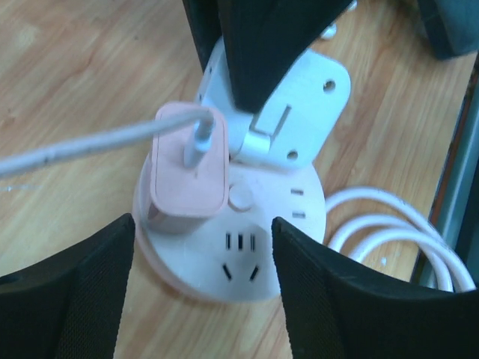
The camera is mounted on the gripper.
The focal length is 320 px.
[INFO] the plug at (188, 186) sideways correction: Left: 0.4 centimetres
